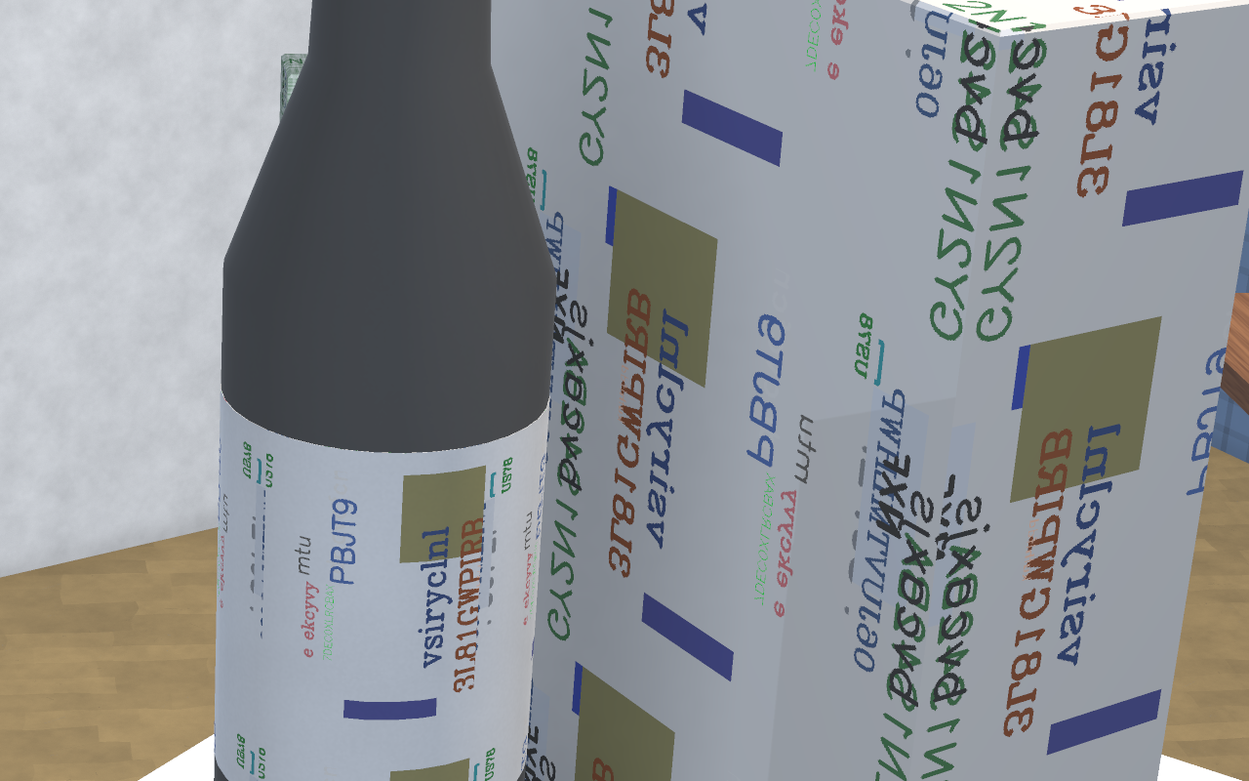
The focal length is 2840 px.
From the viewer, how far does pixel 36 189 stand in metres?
3.564

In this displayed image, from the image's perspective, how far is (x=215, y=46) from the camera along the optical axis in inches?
143.75

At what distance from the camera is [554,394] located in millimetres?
562

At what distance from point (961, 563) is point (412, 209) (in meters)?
0.111

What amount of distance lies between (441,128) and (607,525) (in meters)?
0.103

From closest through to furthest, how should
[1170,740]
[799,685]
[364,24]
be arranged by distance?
[364,24]
[799,685]
[1170,740]

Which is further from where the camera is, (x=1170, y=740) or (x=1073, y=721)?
(x=1170, y=740)

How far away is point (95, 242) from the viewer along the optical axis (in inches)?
143.38

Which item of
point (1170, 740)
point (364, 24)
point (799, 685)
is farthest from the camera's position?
point (1170, 740)

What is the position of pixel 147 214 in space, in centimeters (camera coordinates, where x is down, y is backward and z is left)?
(-22.8, -367.6, 61.7)

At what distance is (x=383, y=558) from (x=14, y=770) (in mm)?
2878

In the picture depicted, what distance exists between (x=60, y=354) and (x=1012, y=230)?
3.305 m

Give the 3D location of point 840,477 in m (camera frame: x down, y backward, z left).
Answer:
(0.015, -0.493, -0.037)

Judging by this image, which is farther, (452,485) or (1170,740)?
(1170,740)

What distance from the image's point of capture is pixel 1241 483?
431.2 cm

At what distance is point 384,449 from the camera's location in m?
0.493

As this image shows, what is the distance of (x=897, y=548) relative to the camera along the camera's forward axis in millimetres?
483

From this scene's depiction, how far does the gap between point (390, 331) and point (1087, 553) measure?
0.420 ft

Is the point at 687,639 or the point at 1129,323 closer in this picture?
the point at 1129,323

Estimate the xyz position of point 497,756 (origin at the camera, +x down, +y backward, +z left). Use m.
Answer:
(0.068, -0.530, 0.024)

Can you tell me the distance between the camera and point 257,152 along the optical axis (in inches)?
147.49

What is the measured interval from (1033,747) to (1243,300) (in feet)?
1.678

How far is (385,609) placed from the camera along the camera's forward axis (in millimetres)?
504
